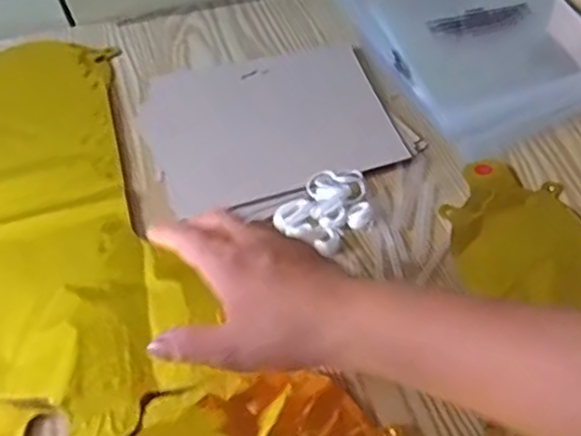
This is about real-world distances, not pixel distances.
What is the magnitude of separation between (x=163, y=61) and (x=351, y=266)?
314 mm

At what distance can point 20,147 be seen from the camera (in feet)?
2.010

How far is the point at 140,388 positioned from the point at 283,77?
33.5 centimetres

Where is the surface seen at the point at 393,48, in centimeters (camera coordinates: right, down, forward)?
(10.7, -17.0, 65.3)

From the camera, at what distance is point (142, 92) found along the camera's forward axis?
2.178ft

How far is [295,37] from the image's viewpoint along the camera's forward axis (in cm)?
69.5

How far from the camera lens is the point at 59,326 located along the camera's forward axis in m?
0.489

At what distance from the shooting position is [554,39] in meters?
0.721

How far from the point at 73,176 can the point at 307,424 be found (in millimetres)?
293

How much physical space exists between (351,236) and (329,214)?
2.4cm

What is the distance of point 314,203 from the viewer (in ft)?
1.733

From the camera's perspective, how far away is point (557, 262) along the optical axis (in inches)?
19.02

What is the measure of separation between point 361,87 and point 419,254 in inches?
8.91

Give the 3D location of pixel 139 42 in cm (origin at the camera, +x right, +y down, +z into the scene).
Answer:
(-14.0, -17.5, 70.7)

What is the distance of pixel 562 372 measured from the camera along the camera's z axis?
27.2cm

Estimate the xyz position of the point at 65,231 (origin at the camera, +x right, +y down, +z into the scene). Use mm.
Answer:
(-159, 10, 547)

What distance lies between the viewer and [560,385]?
10.69 inches

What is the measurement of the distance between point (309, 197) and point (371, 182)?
56mm
